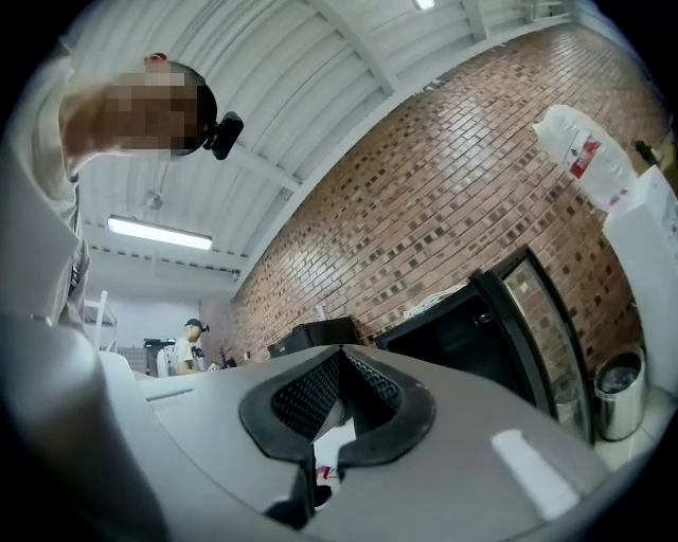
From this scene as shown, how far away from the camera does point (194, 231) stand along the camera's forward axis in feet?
5.58

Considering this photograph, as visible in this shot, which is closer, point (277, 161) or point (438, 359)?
point (438, 359)

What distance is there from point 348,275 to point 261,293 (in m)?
1.33

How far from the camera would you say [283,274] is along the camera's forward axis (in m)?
1.59

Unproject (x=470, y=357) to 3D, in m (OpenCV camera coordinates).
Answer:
(0.544, 0.366, 0.515)

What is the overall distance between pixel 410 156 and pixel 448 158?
10.38 inches

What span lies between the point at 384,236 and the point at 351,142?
1.08 meters

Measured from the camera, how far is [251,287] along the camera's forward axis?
82.13 inches

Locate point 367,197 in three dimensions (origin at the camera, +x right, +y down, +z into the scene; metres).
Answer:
(0.184, -0.530, 1.090)

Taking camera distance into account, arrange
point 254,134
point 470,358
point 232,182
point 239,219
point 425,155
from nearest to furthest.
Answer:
point 470,358 → point 425,155 → point 254,134 → point 232,182 → point 239,219

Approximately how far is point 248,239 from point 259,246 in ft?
0.99

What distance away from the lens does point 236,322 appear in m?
2.35

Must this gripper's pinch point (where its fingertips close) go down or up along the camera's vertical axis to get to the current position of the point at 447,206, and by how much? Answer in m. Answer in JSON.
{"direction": "up", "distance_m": 0.402}

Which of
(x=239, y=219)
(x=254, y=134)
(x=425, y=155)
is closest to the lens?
(x=425, y=155)

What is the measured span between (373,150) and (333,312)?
4.347 feet

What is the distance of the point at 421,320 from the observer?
1.369 ft

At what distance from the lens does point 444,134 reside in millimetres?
769

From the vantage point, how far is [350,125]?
1467 mm

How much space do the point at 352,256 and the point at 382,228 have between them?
0.923ft

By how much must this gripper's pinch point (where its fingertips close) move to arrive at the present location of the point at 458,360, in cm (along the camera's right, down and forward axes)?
(50.9, 33.6, 43.9)

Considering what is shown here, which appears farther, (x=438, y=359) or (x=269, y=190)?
(x=269, y=190)

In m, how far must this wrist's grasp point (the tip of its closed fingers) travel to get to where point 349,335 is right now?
0.86

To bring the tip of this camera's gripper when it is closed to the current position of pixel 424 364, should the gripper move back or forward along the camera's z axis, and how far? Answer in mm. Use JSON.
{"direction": "back", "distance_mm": 32}

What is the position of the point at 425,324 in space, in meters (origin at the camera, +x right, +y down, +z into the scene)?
(0.237, 0.153, 0.411)

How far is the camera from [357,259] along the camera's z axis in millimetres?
1061

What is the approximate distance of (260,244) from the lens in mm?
2066

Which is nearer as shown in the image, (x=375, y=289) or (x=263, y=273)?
(x=375, y=289)
